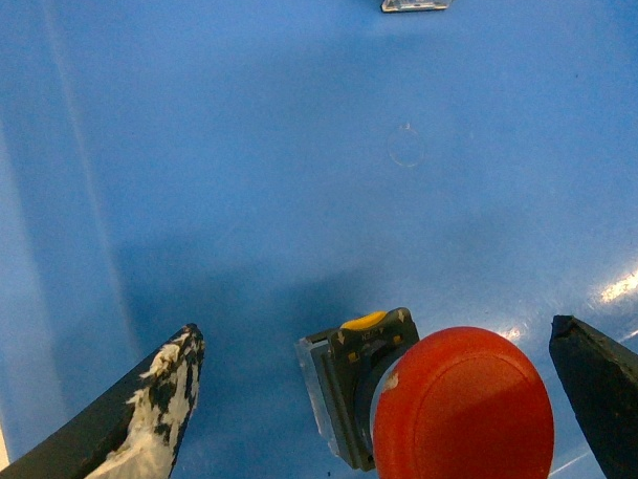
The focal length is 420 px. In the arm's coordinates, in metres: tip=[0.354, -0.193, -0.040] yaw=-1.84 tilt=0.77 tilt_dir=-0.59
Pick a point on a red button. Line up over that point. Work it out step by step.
Red button: at (464, 414)
Spot straight below the gripper: (380, 339)
Error right in the image: about 0.004 m
Error up in the image: about -0.012 m
Image right, in the arm's axes = (cos(yaw), sin(yaw)) = (cos(-1.84), sin(-1.84)) = (-0.266, -0.964)
Image up, in the arm's axes = (-sin(yaw), cos(yaw)) = (0.964, -0.266)
Move = error right * image right + error up * image up = 0.004 * (-0.266, -0.964) + (-0.012) * (0.964, -0.266) = (-0.013, -0.001) m
New position = tip + move = (0.354, -0.193) + (-0.013, -0.001) = (0.341, -0.194) m
Distance to move = sqrt((-0.013)^2 + (-0.001)^2) = 0.013 m
Lined up before the move (within 0.02 m)? 0.013 < 0.02, so yes
